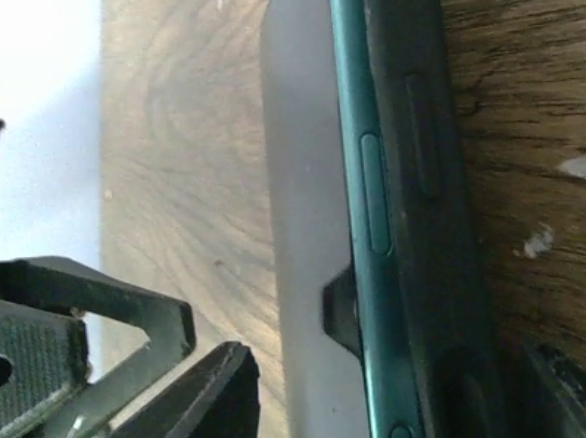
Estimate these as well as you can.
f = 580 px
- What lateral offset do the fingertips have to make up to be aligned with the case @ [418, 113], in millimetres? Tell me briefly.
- Estimate: 4 millimeters to the right.
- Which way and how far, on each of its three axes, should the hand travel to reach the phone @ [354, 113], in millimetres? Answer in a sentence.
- The phone @ [354, 113] is 5 millimeters to the left, 45 millimeters up and 5 millimeters forward.
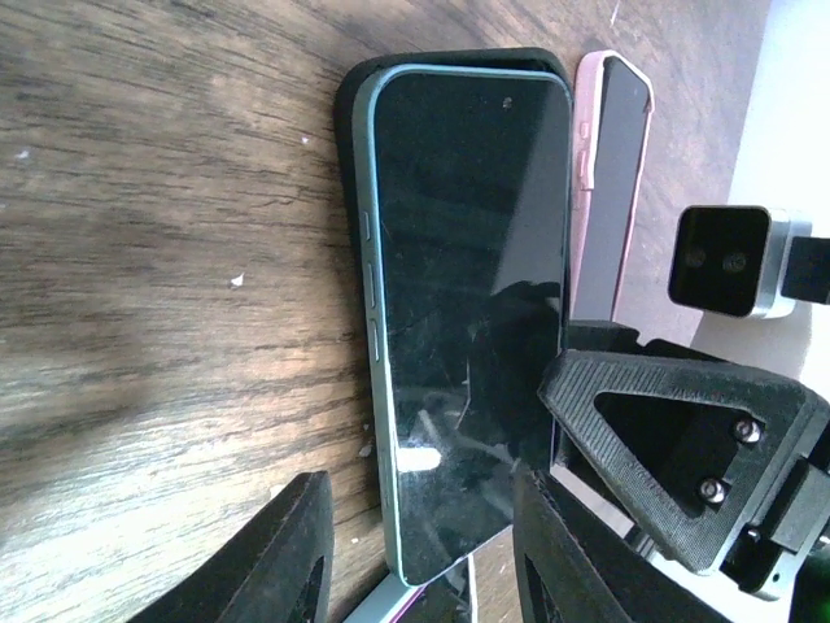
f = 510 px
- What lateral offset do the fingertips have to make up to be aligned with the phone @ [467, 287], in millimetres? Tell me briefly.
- Estimate: 13 millimeters to the right.
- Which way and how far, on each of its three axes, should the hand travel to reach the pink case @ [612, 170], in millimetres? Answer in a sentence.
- The pink case @ [612, 170] is 92 millimeters to the right, 32 millimeters up and 180 millimeters forward.
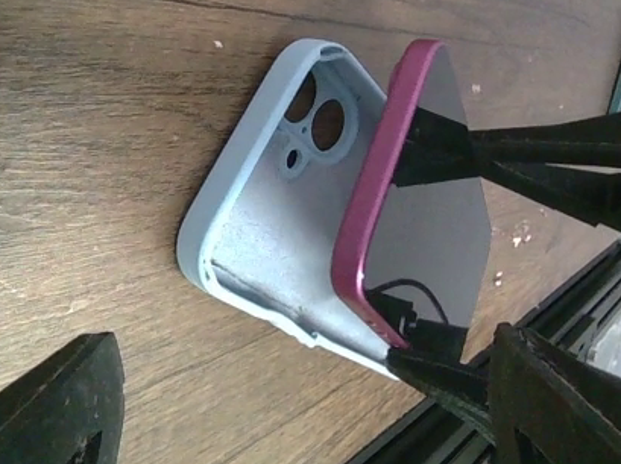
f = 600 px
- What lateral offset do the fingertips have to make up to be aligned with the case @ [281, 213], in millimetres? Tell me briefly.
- Estimate: 7 millimeters to the left.
